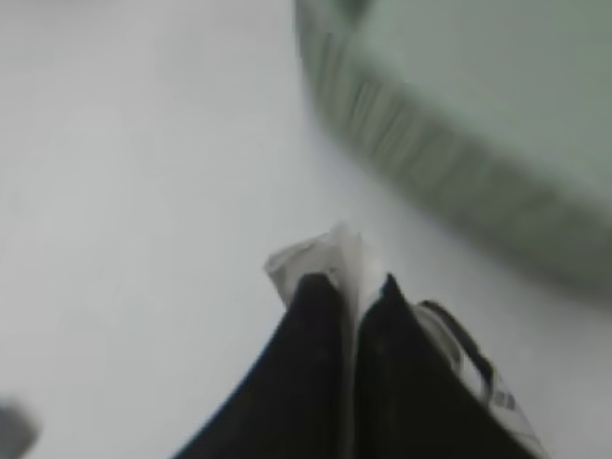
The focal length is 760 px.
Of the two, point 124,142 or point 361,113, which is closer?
point 361,113

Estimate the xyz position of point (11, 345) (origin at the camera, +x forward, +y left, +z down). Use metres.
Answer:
(0.251, 0.092, 0.036)

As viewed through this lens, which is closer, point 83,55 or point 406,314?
point 406,314

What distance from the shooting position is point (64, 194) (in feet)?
0.857

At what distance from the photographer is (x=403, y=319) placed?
102 millimetres

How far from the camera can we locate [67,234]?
259 mm

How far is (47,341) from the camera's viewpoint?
0.830ft

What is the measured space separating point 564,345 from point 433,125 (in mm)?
111

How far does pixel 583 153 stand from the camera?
302 mm

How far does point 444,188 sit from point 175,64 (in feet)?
0.345

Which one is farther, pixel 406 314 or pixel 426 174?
pixel 426 174

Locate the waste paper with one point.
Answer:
[342, 269]

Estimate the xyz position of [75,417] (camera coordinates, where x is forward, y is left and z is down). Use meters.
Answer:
(0.250, 0.071, 0.058)

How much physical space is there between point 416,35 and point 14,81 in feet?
0.489

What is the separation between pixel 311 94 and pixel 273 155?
2.6cm

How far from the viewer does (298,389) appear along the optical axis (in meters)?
0.087

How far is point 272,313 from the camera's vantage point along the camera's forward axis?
26.4cm

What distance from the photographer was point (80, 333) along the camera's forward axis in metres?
0.255
